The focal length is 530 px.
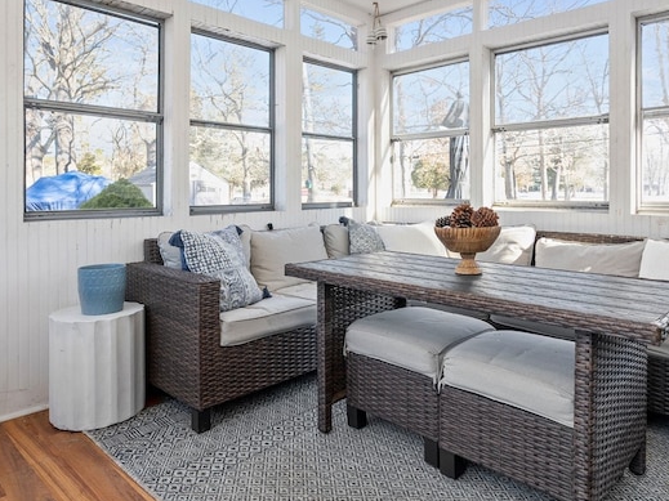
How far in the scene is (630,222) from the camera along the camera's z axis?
11.4 ft

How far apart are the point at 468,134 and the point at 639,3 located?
1.41 meters

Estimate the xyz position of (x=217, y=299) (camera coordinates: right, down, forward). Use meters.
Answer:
(-0.57, 0.24, 2.57)

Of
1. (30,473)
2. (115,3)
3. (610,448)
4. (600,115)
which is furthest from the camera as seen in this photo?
(600,115)

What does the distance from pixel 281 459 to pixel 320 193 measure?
2.58 meters

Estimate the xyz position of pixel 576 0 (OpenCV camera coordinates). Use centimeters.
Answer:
(167, -172, 365)

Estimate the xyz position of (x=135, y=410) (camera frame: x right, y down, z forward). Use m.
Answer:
(-1.02, 0.82, 2.71)

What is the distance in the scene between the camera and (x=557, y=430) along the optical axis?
1772 millimetres

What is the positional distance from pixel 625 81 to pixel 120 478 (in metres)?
3.66

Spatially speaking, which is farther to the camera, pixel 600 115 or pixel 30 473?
pixel 600 115

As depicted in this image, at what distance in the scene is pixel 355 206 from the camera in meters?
4.75

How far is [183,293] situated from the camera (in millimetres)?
2583

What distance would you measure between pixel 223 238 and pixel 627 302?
215cm

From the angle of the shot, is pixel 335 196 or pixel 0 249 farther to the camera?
pixel 335 196

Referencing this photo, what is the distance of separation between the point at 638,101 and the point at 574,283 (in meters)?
2.08

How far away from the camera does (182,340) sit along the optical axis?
262 centimetres

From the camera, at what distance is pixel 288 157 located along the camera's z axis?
4026 millimetres

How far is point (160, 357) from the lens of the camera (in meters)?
2.80

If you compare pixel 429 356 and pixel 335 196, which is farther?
pixel 335 196

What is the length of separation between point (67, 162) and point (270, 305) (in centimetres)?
141

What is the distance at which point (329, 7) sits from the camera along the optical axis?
14.0 ft

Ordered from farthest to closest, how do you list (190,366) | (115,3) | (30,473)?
(115,3)
(190,366)
(30,473)

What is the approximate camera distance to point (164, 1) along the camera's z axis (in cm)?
321
